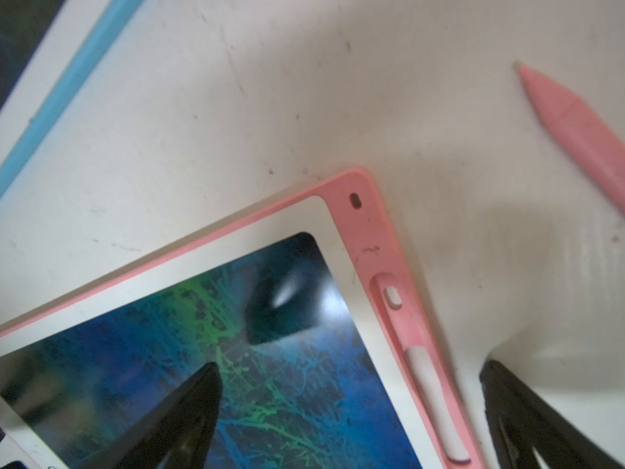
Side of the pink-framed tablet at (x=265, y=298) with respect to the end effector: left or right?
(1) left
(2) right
1
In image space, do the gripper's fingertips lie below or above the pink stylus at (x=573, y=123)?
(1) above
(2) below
2
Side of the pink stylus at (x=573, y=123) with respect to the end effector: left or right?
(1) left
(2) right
2
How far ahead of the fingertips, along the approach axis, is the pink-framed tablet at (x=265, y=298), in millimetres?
16 millimetres
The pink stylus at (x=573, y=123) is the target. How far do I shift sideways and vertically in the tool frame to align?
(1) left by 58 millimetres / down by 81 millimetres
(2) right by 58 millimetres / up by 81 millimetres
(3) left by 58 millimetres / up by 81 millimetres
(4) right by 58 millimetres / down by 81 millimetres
2
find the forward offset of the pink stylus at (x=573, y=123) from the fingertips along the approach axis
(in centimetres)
0.9 centimetres
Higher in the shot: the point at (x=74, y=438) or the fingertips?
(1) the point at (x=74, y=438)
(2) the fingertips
2
